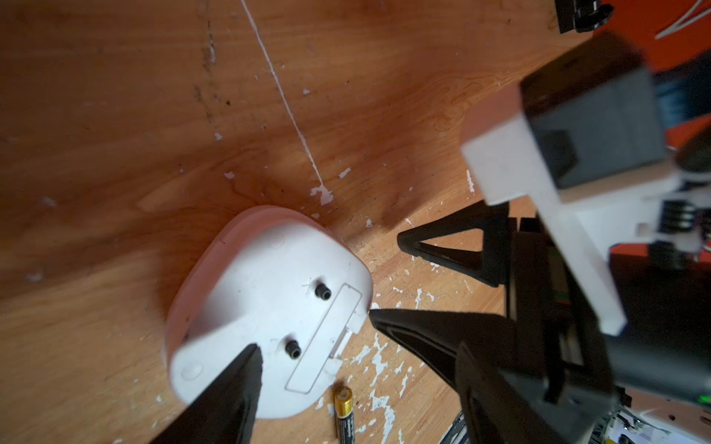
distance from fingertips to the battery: 0.13 m
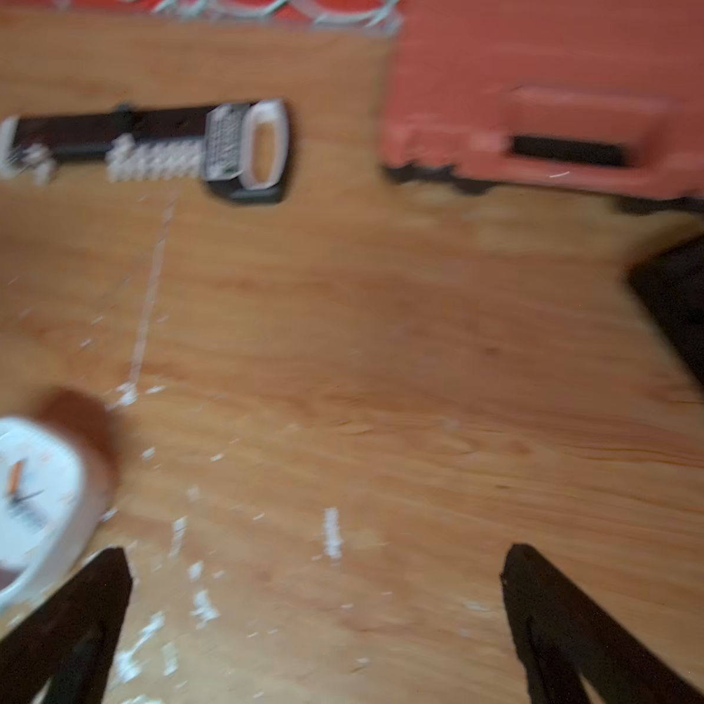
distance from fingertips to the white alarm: 0.30 m
